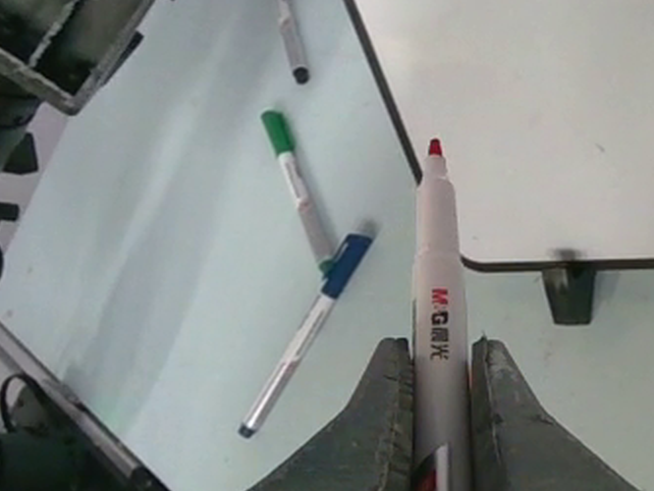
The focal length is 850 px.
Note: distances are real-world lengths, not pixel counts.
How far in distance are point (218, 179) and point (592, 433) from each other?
0.34 meters

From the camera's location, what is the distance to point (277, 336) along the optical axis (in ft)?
1.75

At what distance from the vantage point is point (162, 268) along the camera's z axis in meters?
0.64

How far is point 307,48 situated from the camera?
0.60m

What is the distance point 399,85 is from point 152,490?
0.33 m

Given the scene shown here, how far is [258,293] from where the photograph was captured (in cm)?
55.7

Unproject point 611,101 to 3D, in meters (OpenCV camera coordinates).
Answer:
(0.114, -0.058, 0.325)

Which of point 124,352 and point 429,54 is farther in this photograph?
point 124,352

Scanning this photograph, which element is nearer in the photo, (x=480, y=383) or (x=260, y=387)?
(x=480, y=383)

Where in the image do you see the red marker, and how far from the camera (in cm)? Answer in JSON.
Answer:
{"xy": [433, 299], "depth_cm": 14.4}

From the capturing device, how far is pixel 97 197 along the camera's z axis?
28.64 inches

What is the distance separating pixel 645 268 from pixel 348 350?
0.622 feet

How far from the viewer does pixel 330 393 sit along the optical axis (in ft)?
1.61

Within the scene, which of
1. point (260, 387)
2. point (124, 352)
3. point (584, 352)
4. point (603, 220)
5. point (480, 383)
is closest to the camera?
point (480, 383)

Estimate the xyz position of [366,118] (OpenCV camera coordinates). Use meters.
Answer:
(0.027, -0.080, 0.537)

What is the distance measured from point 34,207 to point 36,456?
0.28 m

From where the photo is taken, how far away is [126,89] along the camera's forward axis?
0.75 metres

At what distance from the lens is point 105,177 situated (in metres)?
0.73
